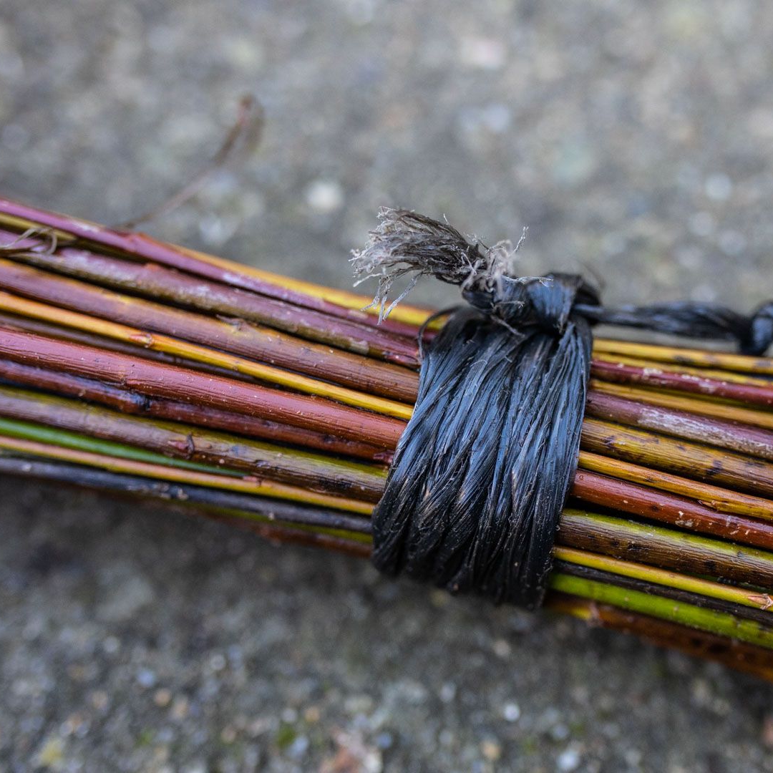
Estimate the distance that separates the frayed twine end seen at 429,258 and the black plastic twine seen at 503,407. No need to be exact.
~27mm
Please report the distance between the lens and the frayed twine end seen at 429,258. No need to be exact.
~157mm
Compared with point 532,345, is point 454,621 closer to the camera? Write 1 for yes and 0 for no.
0
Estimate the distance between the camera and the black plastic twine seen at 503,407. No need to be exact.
~162mm
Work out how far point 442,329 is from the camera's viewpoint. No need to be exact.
~169mm
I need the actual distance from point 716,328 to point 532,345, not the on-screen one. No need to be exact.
~36mm
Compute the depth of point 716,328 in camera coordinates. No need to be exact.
~182mm
